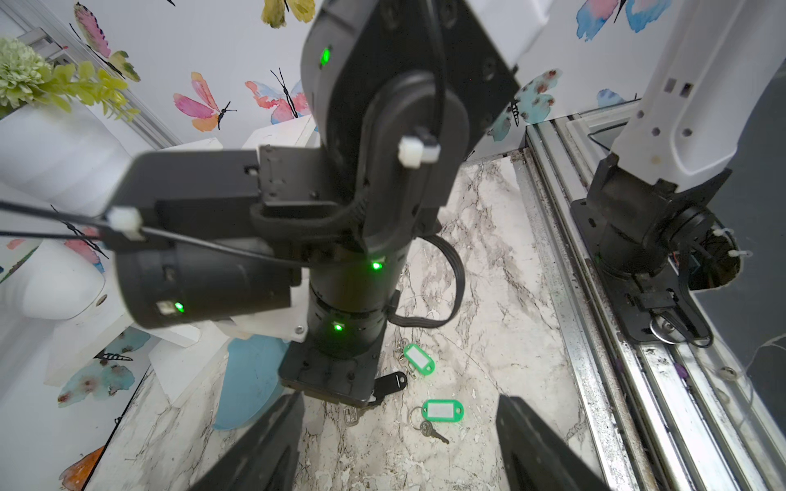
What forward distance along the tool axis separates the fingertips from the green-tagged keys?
14.3 cm
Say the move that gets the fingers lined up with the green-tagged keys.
5.2 cm to the right / 21.0 cm down
